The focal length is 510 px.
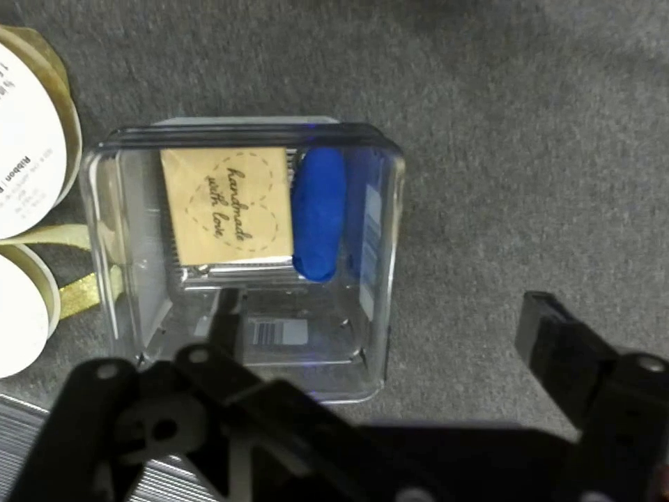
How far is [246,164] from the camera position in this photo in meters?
0.20

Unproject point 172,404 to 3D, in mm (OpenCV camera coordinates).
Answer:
(-35, 33, 108)

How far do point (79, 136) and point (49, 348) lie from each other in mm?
129

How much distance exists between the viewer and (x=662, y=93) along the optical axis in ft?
0.87

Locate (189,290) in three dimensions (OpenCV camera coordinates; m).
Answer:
(-0.074, 0.020, 0.257)

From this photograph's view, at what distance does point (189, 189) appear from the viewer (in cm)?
20.5

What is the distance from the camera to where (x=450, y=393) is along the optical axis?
32.9 cm

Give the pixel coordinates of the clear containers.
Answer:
(306, 307)

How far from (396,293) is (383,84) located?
0.12m

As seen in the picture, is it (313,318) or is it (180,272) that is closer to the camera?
(313,318)

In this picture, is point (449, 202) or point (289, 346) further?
point (449, 202)

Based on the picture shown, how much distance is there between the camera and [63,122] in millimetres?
227

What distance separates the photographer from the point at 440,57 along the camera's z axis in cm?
24.6

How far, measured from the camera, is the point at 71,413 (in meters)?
0.09

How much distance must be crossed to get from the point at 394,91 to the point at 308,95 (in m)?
0.04

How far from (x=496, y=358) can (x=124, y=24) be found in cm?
27.3

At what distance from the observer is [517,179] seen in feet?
0.90

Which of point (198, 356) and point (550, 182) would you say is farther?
point (550, 182)
